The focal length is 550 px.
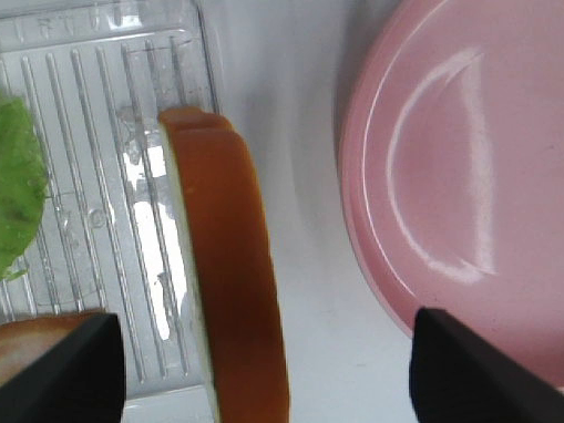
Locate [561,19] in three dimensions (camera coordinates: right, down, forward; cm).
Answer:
(12.9, -8.9, 25.9)

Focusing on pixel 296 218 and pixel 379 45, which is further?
pixel 296 218

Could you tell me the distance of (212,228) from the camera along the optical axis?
4.92 inches

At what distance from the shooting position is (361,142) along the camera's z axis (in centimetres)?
24.7

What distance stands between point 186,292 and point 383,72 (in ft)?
0.46

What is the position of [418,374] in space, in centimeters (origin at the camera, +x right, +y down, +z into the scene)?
(2.9, 3.4, 11.7)

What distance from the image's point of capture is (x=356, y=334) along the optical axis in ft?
0.92

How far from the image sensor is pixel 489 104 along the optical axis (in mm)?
263

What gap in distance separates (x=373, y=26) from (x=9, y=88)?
0.17m

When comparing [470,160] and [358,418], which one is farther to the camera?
[358,418]

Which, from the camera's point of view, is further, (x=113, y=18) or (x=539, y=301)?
(x=539, y=301)

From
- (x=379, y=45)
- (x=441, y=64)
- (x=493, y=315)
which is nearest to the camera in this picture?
(x=379, y=45)

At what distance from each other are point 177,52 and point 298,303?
13.4 cm

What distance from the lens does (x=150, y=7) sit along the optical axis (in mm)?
244

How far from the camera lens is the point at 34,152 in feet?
0.81

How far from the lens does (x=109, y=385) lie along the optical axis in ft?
0.36

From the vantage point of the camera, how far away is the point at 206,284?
126mm

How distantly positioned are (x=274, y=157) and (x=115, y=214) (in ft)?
0.26

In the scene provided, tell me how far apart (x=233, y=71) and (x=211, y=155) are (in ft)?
0.43

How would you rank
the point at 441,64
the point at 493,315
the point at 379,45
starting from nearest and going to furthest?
1. the point at 379,45
2. the point at 441,64
3. the point at 493,315

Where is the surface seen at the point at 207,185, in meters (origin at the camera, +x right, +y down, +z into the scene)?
(-0.017, -0.006, 0.127)

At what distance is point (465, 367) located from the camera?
0.10m

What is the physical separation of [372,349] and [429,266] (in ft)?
0.17
